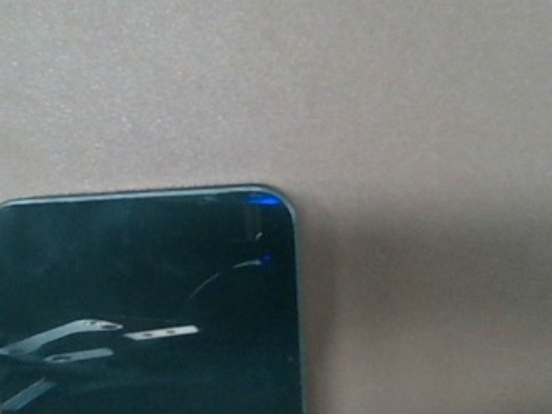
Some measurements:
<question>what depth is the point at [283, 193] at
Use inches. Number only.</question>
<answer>6.3</answer>
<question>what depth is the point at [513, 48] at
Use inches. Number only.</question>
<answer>6.2</answer>
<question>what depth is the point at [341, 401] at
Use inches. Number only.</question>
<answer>6.4</answer>
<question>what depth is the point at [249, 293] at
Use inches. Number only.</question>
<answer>6.1</answer>
